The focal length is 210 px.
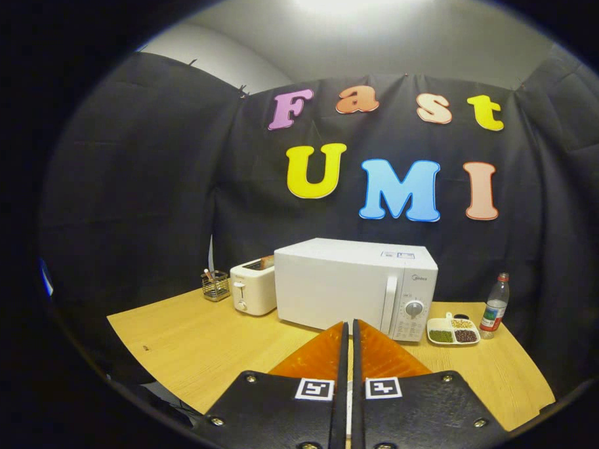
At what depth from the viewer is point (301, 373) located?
75mm

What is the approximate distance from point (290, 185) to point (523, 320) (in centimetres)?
137.2

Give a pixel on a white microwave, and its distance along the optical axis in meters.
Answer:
[353,288], 0.443 meters

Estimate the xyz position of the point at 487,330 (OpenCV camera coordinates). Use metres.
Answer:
(0.448, 0.306, 0.313)

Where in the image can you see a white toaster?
(253,288)

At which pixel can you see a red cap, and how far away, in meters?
(503, 278), 0.316 meters

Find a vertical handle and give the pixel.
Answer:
(389,301)

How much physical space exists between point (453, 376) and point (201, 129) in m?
1.414

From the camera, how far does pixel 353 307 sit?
449 mm

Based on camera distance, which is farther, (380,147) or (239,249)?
(239,249)

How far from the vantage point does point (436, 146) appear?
751 millimetres

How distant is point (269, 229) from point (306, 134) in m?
0.592

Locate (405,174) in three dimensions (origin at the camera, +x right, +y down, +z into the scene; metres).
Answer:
(0.434, -0.252, 0.809)

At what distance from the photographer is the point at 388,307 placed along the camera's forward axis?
398 millimetres

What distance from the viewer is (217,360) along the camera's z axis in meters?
0.376

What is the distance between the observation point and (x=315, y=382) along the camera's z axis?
2.43 inches

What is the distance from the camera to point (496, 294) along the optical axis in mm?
324

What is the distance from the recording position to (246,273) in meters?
0.592

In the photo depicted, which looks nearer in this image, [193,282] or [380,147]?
[380,147]

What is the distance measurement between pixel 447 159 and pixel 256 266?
0.907 metres

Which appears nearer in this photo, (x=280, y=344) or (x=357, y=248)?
(x=280, y=344)

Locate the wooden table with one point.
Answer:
(203, 339)

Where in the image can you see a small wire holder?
[215, 286]
